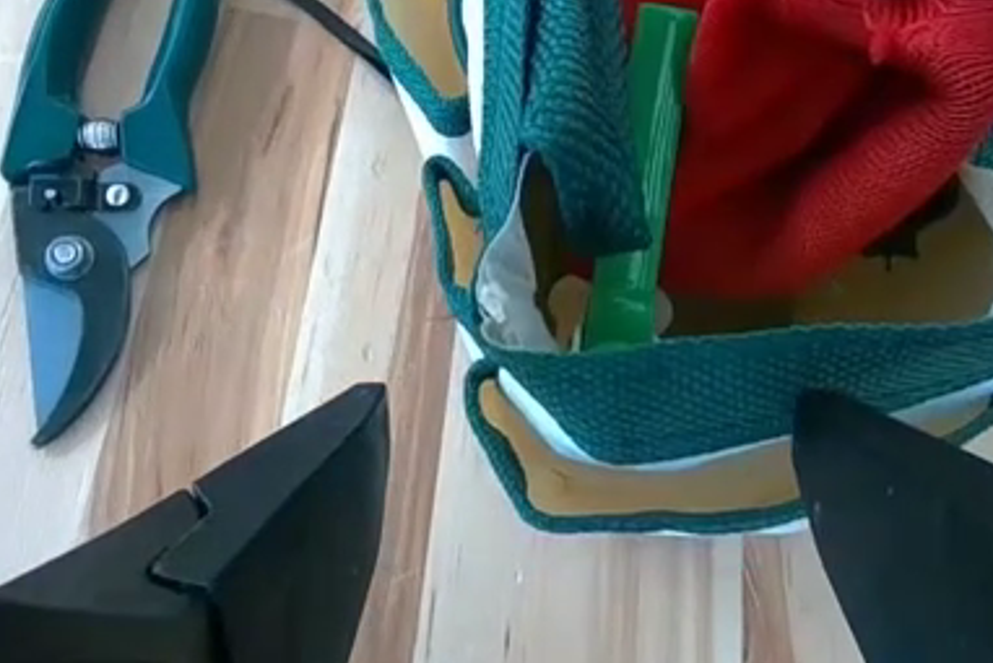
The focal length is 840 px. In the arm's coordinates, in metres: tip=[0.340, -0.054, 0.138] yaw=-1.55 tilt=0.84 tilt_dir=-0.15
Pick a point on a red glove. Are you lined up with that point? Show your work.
Red glove: at (848, 53)
Where the gripper would land if lowered vertically: (591, 439)
Gap right in the picture: about 0.040 m
Gap up in the picture: about 0.059 m
Picture right, in the arm's axes = (cos(yaw), sin(yaw)) = (cos(-1.55), sin(-1.55)) = (0.021, -1.000)
Picture up, in the arm's axes = (-sin(yaw), cos(yaw)) = (1.000, 0.021)
Move = gap right * picture right + gap up * picture up = 0.040 * (0.021, -1.000) + 0.059 * (1.000, 0.021) = (0.060, -0.039) m
Target = tip + move = (0.340, -0.054) + (0.060, -0.039) = (0.400, -0.093) m
Length of the move = sqrt(0.060^2 + (-0.039)^2) = 0.072 m
Lined up (within 0.02 m)? 0.072 >= 0.02, so no
